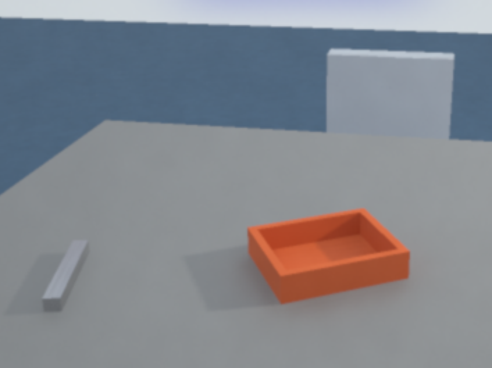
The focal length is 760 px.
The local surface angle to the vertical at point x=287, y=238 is 0°.
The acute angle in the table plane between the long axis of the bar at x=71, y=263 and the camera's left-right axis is 88°.
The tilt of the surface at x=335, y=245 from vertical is 88°.
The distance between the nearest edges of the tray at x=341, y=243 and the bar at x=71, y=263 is 150 mm.
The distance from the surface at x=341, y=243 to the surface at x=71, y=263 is 247 mm.
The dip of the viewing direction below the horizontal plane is 23°.
